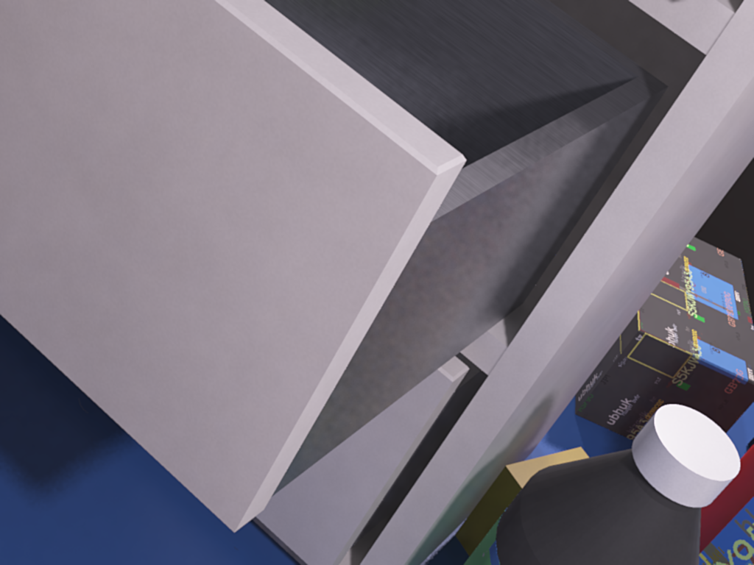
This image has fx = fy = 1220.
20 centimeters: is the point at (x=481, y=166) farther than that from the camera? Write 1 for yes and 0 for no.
1

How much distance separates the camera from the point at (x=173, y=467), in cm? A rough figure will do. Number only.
30

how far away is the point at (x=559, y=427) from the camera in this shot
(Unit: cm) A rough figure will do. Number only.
64

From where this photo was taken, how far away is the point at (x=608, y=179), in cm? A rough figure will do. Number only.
54

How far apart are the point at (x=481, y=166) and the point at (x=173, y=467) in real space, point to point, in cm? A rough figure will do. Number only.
11

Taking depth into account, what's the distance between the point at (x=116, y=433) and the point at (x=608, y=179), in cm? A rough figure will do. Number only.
24

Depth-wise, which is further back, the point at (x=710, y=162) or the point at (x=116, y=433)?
point at (x=116, y=433)

